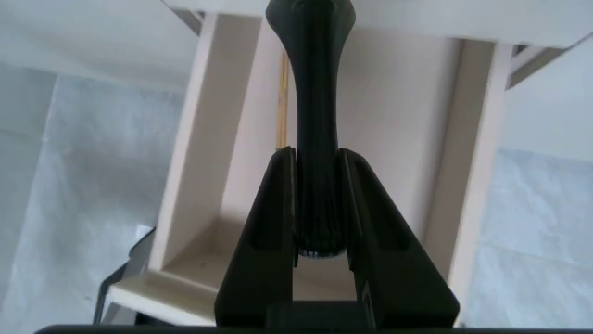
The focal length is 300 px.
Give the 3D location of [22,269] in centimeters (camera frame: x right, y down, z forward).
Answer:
(-100.9, 38.2, 111.2)

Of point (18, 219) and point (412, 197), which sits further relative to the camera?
point (18, 219)

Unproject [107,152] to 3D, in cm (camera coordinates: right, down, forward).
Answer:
(-64.8, -4.9, 103.8)

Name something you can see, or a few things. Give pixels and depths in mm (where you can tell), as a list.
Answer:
- chopstick [282, 102]: 493 mm
- black spoon [310, 56]
- open drawer [473, 159]: 326 mm

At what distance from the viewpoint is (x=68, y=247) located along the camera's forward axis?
3.509 ft

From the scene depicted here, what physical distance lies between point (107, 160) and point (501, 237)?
1228 mm

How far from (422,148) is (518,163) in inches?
19.22

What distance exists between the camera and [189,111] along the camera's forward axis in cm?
37.5

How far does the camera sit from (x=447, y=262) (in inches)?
13.21

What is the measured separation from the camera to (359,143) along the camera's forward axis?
1.558 ft

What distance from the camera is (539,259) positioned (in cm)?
74.7

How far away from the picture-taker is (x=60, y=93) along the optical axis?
3.474ft

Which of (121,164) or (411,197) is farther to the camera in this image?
(121,164)

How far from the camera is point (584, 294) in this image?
2.389 feet

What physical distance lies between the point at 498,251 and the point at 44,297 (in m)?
1.49

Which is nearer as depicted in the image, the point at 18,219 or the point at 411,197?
the point at 411,197

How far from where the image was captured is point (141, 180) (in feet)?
3.31

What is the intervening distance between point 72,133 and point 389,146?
1112 mm
